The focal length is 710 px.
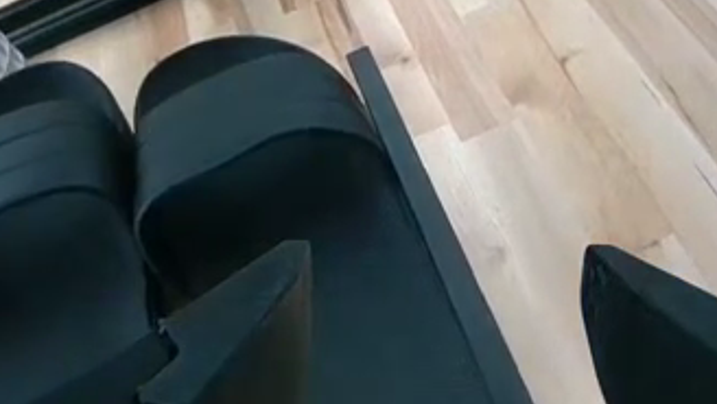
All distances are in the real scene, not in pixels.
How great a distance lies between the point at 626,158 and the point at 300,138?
0.253m

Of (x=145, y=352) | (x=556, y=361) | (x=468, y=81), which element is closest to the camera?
(x=145, y=352)

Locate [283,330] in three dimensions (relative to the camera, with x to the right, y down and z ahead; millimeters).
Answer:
(-9, 15, 87)

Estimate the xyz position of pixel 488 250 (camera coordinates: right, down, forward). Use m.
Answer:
(0.079, 0.029, 0.432)

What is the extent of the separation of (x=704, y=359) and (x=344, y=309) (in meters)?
0.209

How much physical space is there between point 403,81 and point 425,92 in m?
0.021

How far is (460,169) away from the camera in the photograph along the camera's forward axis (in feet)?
1.536

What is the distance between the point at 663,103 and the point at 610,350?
396 mm

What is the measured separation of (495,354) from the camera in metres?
0.248

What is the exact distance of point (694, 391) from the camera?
0.075 meters

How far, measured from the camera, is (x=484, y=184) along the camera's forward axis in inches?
17.96

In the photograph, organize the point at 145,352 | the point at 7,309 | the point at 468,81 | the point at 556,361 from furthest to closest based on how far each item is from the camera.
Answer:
the point at 468,81 → the point at 556,361 → the point at 7,309 → the point at 145,352

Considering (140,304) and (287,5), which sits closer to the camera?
(140,304)

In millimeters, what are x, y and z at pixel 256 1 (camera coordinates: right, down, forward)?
(-90, -179, 622)

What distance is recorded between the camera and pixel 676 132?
433 millimetres

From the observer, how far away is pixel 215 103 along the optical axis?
286 millimetres

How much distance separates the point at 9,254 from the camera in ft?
0.849

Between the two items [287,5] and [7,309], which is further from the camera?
[287,5]

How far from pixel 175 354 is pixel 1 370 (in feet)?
0.771

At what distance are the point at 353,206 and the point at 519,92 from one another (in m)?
0.239

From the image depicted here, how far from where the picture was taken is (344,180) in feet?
0.928

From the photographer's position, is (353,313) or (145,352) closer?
(145,352)

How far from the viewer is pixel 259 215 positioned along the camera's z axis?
0.277m
